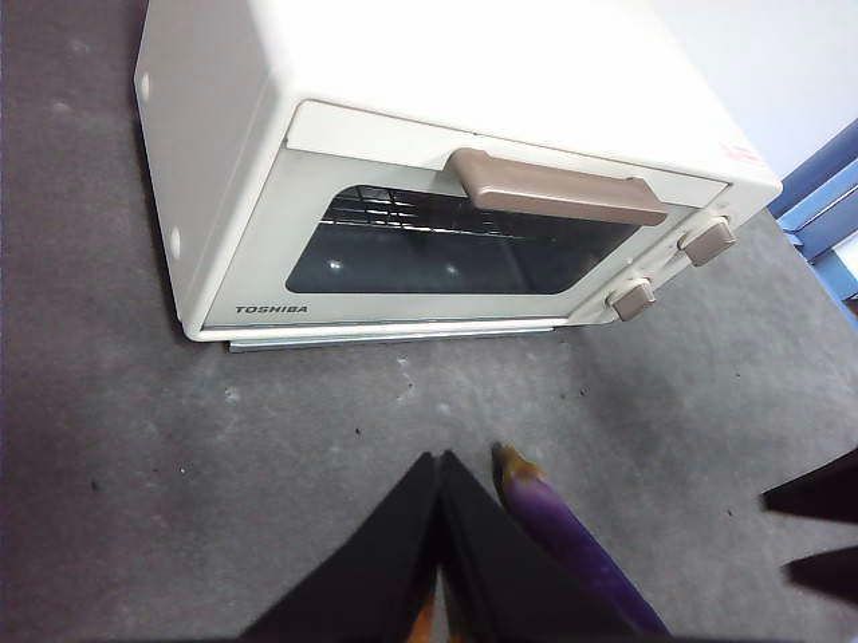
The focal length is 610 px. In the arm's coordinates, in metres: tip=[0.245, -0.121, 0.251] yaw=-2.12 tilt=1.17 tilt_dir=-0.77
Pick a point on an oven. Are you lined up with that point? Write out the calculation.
Oven: pixel (443, 176)
Where the gripper would land, going straight down: below the image
Error right in the image ≈ 0.023 m
Error up in the image ≈ 0.182 m
Image right, in the arm's axes = (cos(yaw), sin(yaw)) = (cos(-2.12), sin(-2.12)) = (-0.522, -0.853)
Image up, in the arm's axes = (-sin(yaw), cos(yaw)) = (0.853, -0.522)
Move = error right × image right + error up × image up = 0.023 × (-0.522, -0.853) + 0.182 × (0.853, -0.522) = (0.143, -0.115) m
Target = tip + move = (0.245, -0.121) + (0.143, -0.115) = (0.388, -0.236) m
Length of the move = √(0.143² + (-0.115)²) = 0.184 m
Lined up (within 0.02 m)? 0.184 ≥ 0.02, so no
